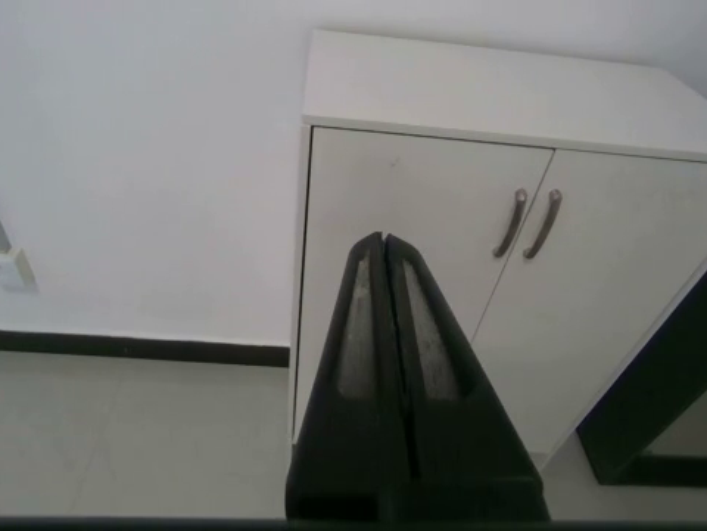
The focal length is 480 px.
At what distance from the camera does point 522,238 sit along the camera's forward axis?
1.286ft

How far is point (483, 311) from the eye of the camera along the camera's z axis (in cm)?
45.1

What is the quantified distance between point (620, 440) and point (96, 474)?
72.7 cm

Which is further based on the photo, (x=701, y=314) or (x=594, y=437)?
(x=594, y=437)

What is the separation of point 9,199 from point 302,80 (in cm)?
39.4

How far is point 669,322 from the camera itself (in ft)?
1.985

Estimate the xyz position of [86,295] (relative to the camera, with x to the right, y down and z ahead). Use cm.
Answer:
(-38.8, 4.3, 69.1)

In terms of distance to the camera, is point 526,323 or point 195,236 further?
point 195,236

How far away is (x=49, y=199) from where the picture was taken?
583 mm

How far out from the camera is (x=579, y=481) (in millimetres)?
733

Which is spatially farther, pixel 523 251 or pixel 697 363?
pixel 697 363

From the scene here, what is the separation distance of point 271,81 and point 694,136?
37.6cm

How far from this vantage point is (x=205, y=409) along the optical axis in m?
0.734

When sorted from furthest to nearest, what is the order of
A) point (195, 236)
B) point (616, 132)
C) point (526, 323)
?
point (195, 236) → point (526, 323) → point (616, 132)

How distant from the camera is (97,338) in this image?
0.746 metres

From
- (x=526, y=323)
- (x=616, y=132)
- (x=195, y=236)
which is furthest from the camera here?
(x=195, y=236)

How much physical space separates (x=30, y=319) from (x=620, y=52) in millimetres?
849

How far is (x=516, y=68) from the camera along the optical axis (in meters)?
0.437

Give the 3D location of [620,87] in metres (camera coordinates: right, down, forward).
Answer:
(0.238, -0.158, 0.435)

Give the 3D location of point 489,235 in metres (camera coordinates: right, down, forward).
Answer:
(0.107, -0.024, 0.386)

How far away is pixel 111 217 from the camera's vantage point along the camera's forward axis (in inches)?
23.68

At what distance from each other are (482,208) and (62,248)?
1.807 feet

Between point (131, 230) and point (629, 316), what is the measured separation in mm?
578
